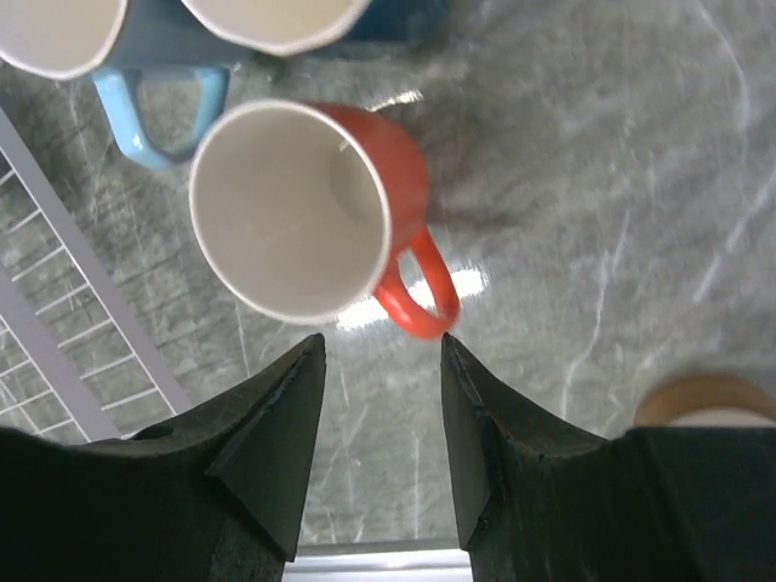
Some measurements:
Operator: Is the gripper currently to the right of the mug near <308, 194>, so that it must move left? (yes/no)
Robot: Yes
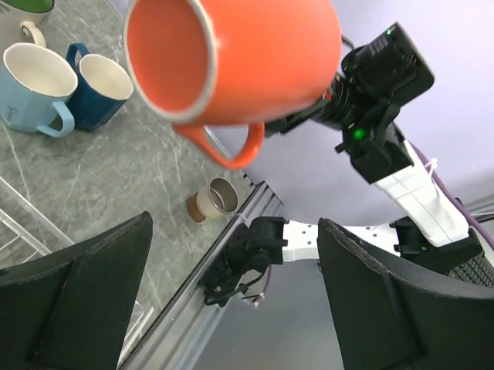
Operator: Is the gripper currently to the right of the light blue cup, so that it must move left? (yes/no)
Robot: Yes
